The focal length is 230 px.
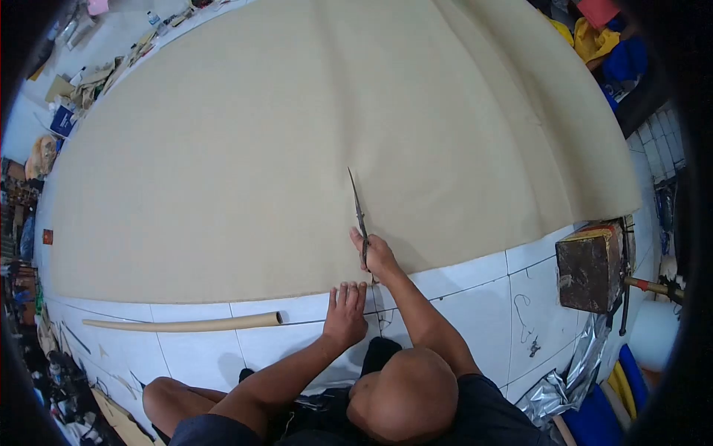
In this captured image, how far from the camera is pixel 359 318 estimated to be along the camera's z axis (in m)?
0.466

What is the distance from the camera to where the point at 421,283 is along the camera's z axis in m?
0.536

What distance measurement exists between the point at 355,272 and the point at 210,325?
0.476 m

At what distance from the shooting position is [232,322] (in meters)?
0.549

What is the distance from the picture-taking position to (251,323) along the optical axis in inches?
21.00

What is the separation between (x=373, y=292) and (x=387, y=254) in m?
0.145

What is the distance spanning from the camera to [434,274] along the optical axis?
0.533 m

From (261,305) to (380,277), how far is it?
1.131ft

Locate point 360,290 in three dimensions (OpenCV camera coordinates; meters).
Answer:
(0.038, 0.148, 0.500)

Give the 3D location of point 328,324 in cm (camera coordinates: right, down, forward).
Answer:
(-3.1, 20.9, 44.7)

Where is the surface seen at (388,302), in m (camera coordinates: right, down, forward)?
(0.110, 0.192, 0.535)

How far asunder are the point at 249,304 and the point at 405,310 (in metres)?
0.416

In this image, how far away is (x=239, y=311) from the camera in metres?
0.562

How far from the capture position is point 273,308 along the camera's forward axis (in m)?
0.554

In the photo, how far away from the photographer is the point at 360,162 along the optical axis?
56.6cm

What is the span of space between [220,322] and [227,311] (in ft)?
0.177

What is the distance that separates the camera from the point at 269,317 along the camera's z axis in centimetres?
52.0
